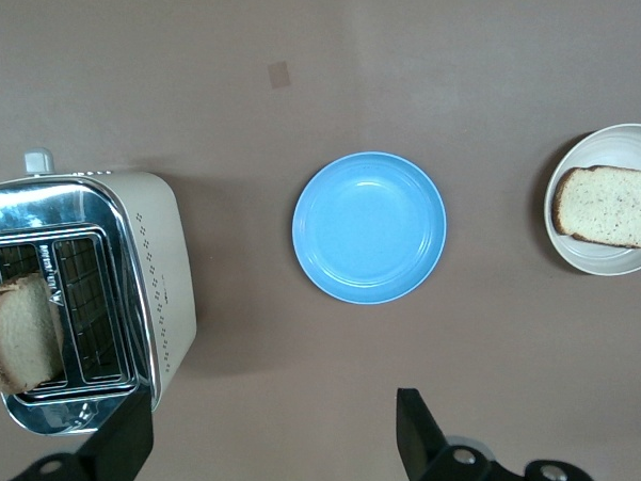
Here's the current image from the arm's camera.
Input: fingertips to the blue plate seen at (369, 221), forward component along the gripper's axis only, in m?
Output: Approximately 0.388 m.
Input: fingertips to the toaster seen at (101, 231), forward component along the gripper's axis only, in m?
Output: Approximately 0.204 m.
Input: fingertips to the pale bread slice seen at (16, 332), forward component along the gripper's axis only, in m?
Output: Approximately 0.188 m.
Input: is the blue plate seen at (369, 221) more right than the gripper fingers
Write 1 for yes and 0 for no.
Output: 1
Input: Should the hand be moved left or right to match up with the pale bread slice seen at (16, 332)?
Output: Left.
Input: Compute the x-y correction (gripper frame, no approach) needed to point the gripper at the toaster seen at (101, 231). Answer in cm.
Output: Left by 16.8 cm and up by 5.3 cm.
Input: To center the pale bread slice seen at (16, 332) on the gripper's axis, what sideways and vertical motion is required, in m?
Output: Left by 0.238 m and down by 0.033 m.
